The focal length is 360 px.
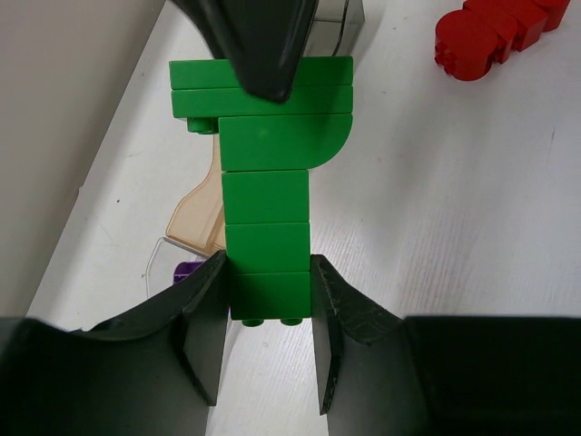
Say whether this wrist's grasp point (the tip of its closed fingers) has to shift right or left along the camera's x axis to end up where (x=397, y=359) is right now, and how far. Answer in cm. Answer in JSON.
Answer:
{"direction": "right", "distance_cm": 1.9}

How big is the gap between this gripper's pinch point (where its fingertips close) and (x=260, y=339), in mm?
230

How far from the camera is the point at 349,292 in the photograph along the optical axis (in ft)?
0.32

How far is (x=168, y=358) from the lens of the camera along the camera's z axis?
72mm

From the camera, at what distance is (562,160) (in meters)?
0.30

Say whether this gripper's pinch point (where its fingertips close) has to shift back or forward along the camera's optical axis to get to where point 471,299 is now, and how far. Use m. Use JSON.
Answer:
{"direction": "forward", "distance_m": 0.150}

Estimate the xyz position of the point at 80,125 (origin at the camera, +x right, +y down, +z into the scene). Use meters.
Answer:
(-0.290, -0.136, 0.504)

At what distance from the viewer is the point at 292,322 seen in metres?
0.14

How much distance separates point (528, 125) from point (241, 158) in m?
0.31

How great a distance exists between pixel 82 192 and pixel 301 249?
0.48 metres

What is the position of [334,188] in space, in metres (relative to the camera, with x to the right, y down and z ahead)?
(0.053, -0.034, 0.371)

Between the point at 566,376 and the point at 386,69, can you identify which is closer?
the point at 566,376

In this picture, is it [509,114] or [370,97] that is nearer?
[509,114]

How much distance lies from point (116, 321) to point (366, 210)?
30.1 cm

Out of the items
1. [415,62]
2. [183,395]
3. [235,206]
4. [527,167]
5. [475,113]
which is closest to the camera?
[183,395]

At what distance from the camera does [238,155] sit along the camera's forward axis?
12.8cm

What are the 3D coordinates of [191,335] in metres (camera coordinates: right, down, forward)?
(-0.023, 0.028, 0.087)

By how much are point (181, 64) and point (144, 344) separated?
0.321 feet

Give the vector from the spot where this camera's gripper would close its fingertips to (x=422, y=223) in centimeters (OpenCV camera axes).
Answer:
(13.4, -1.5, 18.1)

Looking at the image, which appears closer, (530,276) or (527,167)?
(530,276)

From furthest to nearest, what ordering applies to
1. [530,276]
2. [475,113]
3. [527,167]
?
[475,113] → [527,167] → [530,276]

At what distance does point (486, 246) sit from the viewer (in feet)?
1.00

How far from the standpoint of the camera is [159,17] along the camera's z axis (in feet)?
1.81

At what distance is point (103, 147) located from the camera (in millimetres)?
516

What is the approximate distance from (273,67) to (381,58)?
1.151 ft

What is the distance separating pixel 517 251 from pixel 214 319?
0.28m

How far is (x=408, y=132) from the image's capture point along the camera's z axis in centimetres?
35.8
